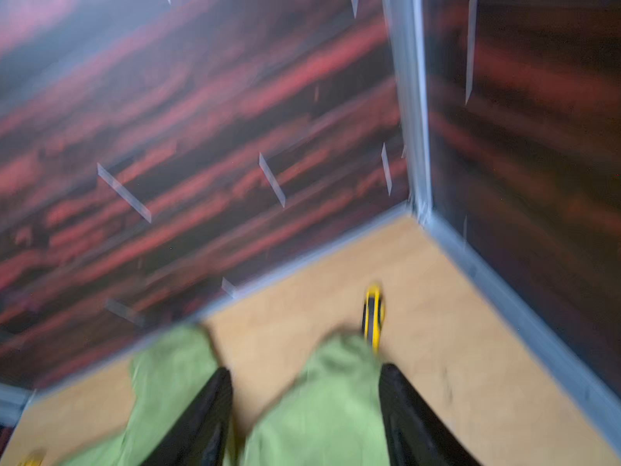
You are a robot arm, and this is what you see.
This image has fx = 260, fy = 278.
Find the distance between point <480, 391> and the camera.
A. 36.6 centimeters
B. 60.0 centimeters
A
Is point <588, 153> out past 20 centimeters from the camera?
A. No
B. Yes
B
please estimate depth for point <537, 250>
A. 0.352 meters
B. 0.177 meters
A
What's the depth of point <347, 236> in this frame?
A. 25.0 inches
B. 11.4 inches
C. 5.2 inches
A
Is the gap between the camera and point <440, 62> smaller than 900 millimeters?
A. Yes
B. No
A
